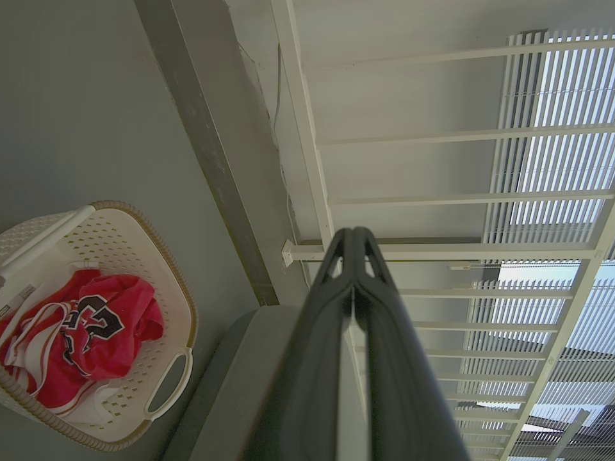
depth from camera for the spot at pixel (61, 349)
Options: 0.596 m | 0.419 m | 0.294 m
Answer:
0.419 m
Which is at less depth: the spot at pixel (612, 436) or the spot at pixel (405, 257)?
Options: the spot at pixel (405, 257) | the spot at pixel (612, 436)
Answer:
the spot at pixel (405, 257)
Does the spot at pixel (32, 344) appear deeper in the image than the spot at pixel (188, 125)?
Options: Yes | No
Answer:
No
Work out which of the spot at pixel (409, 163) and the spot at pixel (56, 385) is closer to the camera.
Options: the spot at pixel (409, 163) | the spot at pixel (56, 385)
Answer:
the spot at pixel (56, 385)
